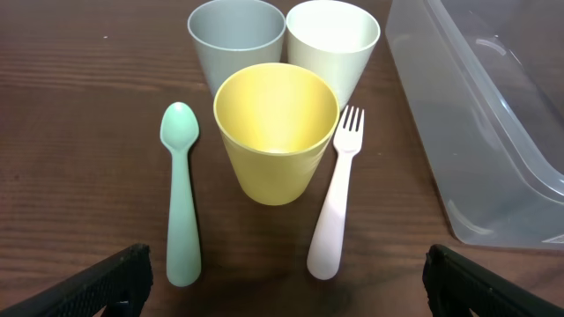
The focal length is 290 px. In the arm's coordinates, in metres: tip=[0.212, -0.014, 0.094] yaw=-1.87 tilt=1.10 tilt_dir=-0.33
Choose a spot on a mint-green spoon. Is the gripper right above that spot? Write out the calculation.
Mint-green spoon: pixel (179, 126)
Going straight down, the gripper lands at: (271, 313)
Error right in the image ≈ -0.086 m
Error up in the image ≈ 0.142 m
Image right, in the arm's axes = (cos(yaw), sin(yaw)) = (cos(-1.87), sin(-1.87)) = (-0.295, -0.956)
Image up, in the arm's axes = (-sin(yaw), cos(yaw)) = (0.956, -0.295)
Move = error right × image right + error up × image up = -0.086 × (-0.295, -0.956) + 0.142 × (0.956, -0.295) = (0.161, 0.040) m
Goal = tip + move = (0.212, -0.014) + (0.161, 0.040) = (0.373, 0.026) m
Length of the move = √(0.161² + 0.040²) = 0.166 m
Lined up (within 0.02 m)? 0.166 ≥ 0.02, so no
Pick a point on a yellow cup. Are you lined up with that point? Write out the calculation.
Yellow cup: pixel (277, 102)
Going straight down, the gripper lands at: (271, 313)
Error right in the image ≈ -0.002 m
Error up in the image ≈ 0.127 m
Image right, in the arm's axes = (cos(yaw), sin(yaw)) = (cos(-1.87), sin(-1.87)) = (-0.295, -0.956)
Image up, in the arm's axes = (-sin(yaw), cos(yaw)) = (0.956, -0.295)
Move = error right × image right + error up × image up = -0.002 × (-0.295, -0.956) + 0.127 × (0.956, -0.295) = (0.122, -0.036) m
Goal = tip + move = (0.212, -0.014) + (0.122, -0.036) = (0.334, -0.050) m
Length of the move = √(0.122² + (-0.036)²) = 0.127 m
Lined up (within 0.02 m)? 0.127 ≥ 0.02, so no
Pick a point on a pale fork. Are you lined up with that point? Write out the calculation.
Pale fork: pixel (323, 255)
Going straight down, the gripper lands at: (271, 313)
Error right in the image ≈ 0.035 m
Error up in the image ≈ 0.036 m
Image right, in the arm's axes = (cos(yaw), sin(yaw)) = (cos(-1.87), sin(-1.87)) = (-0.295, -0.956)
Image up, in the arm's axes = (-sin(yaw), cos(yaw)) = (0.956, -0.295)
Move = error right × image right + error up × image up = 0.035 × (-0.295, -0.956) + 0.036 × (0.956, -0.295) = (0.024, -0.044) m
Goal = tip + move = (0.212, -0.014) + (0.024, -0.044) = (0.236, -0.058) m
Length of the move = √(0.024² + (-0.044)²) = 0.050 m
Lined up (within 0.02 m)? 0.050 ≥ 0.02, so no
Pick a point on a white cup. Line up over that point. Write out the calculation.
White cup: pixel (333, 34)
Going straight down, the gripper lands at: (271, 313)
Error right in the image ≈ 0.047 m
Error up in the image ≈ 0.217 m
Image right, in the arm's axes = (cos(yaw), sin(yaw)) = (cos(-1.87), sin(-1.87)) = (-0.295, -0.956)
Image up, in the arm's axes = (-sin(yaw), cos(yaw)) = (0.956, -0.295)
Move = error right × image right + error up × image up = 0.047 × (-0.295, -0.956) + 0.217 × (0.956, -0.295) = (0.194, -0.109) m
Goal = tip + move = (0.212, -0.014) + (0.194, -0.109) = (0.406, -0.123) m
Length of the move = √(0.194² + (-0.109)²) = 0.223 m
Lined up before the move (within 0.02 m)? 0.223 ≥ 0.02, so no
